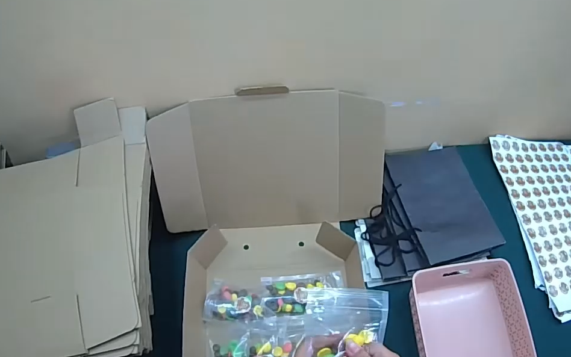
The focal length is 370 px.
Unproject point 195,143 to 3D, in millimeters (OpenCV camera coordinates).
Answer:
(-187, -72, 748)

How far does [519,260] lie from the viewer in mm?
707

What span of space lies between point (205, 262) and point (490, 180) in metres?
0.731

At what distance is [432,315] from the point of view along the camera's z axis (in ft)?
2.031

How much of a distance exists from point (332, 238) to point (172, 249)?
0.356m

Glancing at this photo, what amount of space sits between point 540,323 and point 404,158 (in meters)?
0.515

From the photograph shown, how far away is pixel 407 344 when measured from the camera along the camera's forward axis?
667 mm

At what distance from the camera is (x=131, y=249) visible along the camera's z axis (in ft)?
1.789

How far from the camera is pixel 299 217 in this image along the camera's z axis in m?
0.825

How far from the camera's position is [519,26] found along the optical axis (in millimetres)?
688

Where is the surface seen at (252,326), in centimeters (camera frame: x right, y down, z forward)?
(-7.0, 28.8, 68.1)

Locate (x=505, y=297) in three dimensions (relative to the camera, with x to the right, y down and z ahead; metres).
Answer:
(0.465, 0.254, 0.657)

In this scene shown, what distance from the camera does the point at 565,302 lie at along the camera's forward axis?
0.629m

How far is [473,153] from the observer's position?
0.903 metres

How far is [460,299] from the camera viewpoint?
665mm
